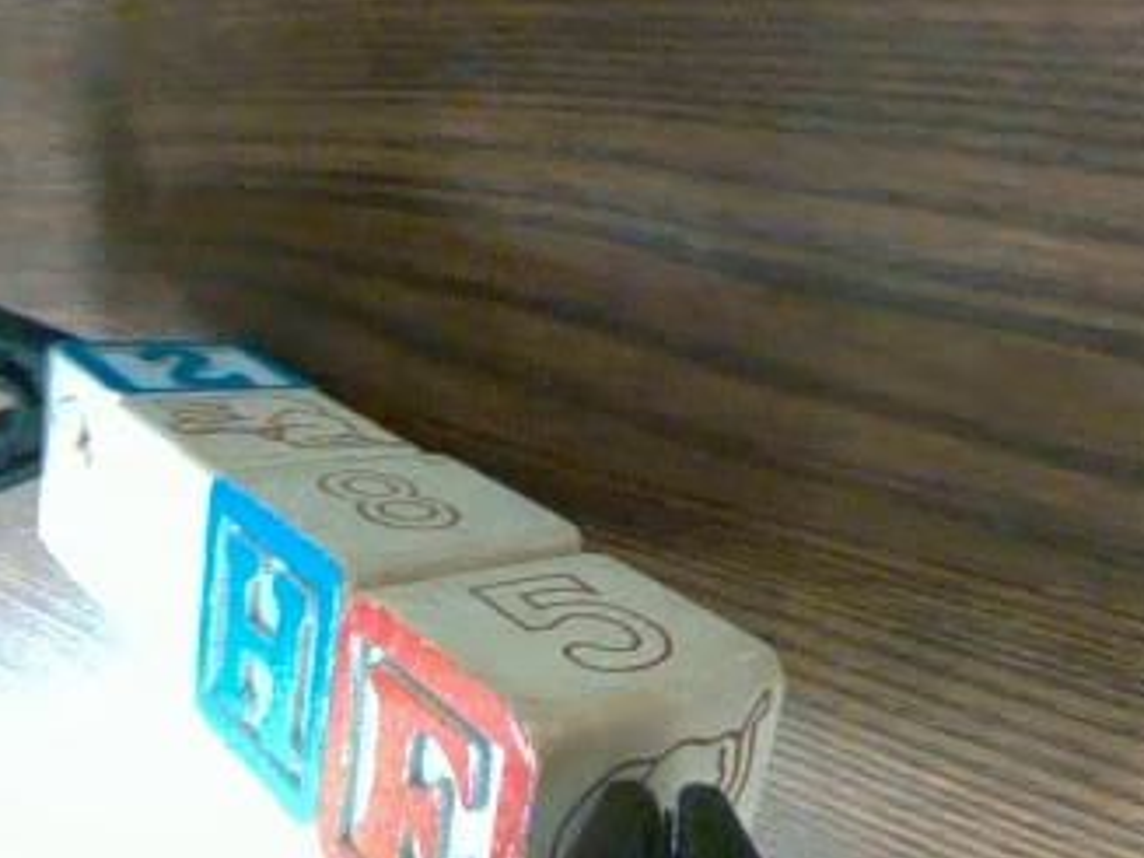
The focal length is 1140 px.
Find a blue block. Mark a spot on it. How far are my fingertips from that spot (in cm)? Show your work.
Where the fingertips would meet: pixel (652, 840), depth ≈ 9.5 cm
Blue block: pixel (141, 369), depth ≈ 16.7 cm
Forward = object depth - fingertip depth = 16.7 - 9.5 = 7.2 cm
Right of the fingertips ≈ -7.6 cm
Down from the fingertips ≈ -4.3 cm
Distance = √(forward² + right² + down²) = √(7.2² + (-7.6)² + (-4.3)²) = 11.3 cm
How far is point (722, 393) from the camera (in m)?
0.141
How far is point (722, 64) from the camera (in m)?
0.137
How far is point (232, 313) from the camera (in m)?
0.197
